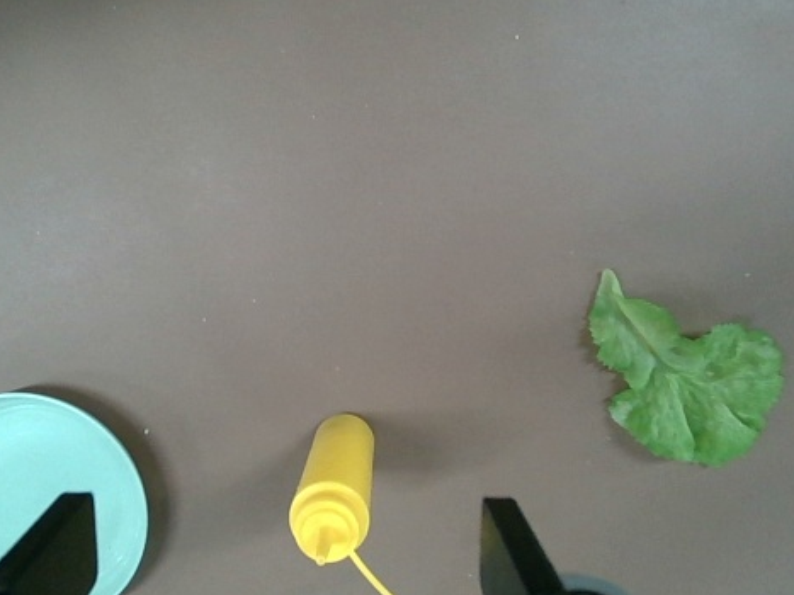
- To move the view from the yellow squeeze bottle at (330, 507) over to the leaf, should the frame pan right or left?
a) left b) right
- b
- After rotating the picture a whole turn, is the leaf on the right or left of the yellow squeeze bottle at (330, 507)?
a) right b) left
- a
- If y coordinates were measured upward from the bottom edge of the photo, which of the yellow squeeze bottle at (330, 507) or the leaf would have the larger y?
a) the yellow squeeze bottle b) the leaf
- b
